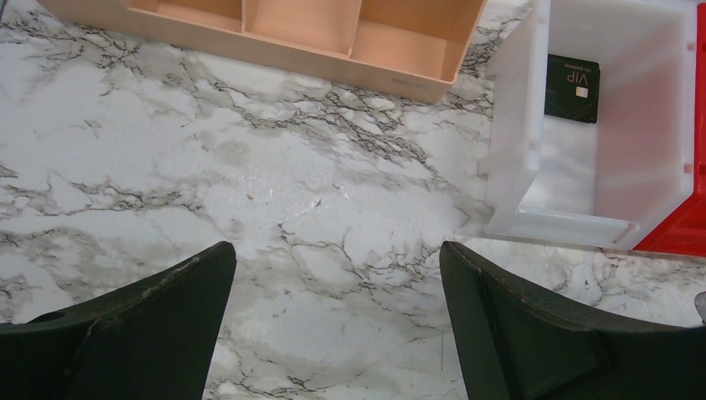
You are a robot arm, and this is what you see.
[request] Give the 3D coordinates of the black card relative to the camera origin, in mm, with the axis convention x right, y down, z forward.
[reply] (194, -117, 322)
